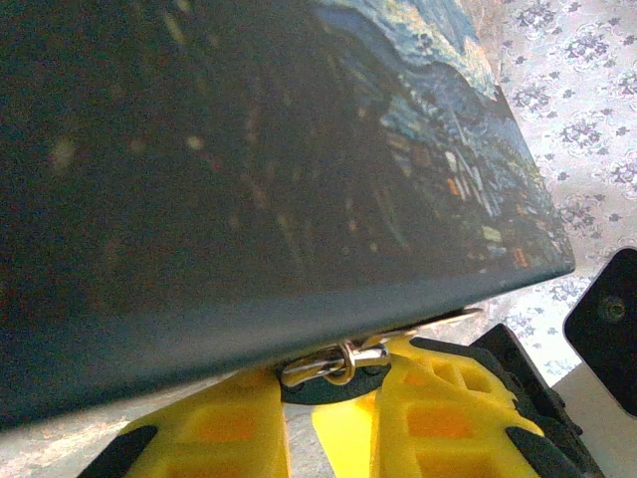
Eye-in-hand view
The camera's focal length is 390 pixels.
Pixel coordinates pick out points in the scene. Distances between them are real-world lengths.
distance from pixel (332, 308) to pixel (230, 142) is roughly 32mm
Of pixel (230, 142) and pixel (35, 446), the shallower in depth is pixel (230, 142).
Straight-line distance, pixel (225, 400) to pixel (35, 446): 92mm.
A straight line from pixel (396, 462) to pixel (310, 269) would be 31mm long.
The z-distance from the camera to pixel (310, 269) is 65mm.
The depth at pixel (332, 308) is 67mm.
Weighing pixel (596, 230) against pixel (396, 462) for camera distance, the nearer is pixel (396, 462).
